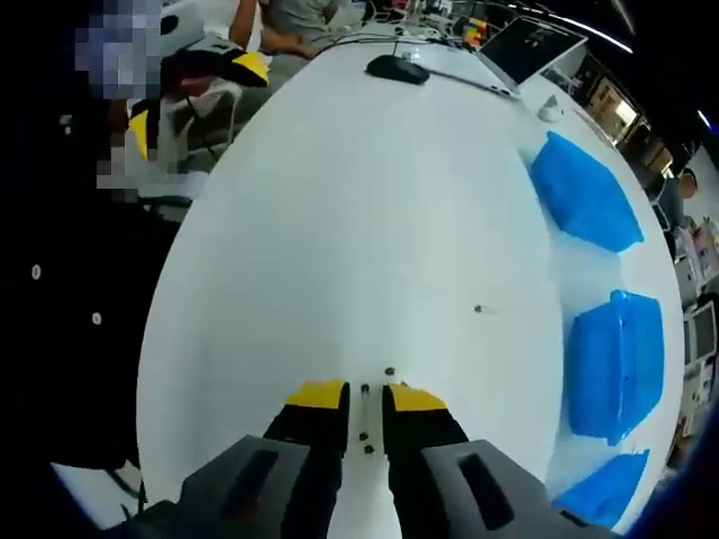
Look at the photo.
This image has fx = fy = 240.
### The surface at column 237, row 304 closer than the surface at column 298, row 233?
Yes

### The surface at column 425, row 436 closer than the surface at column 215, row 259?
Yes

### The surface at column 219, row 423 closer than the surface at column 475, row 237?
Yes

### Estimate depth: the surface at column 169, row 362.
About 4.5 inches

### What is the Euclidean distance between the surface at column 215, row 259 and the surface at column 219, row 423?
About 4.4 inches

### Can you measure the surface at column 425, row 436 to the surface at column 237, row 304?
About 5.1 inches

